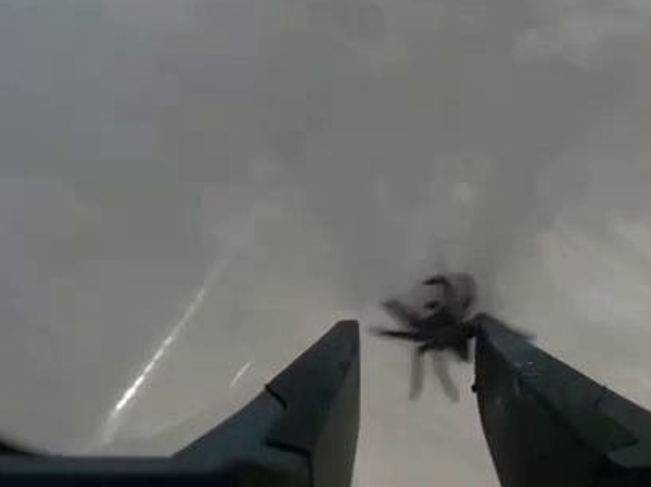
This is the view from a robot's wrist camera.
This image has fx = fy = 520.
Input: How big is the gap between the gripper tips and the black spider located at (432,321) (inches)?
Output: 0.5 in
